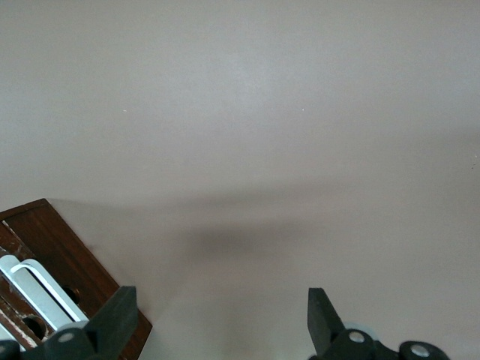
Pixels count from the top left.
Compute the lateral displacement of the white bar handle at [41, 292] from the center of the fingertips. Left 29.0 cm
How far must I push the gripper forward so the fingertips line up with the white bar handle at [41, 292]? Roughly 25.3 cm
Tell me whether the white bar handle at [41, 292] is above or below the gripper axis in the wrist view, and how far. Down 15.6 cm
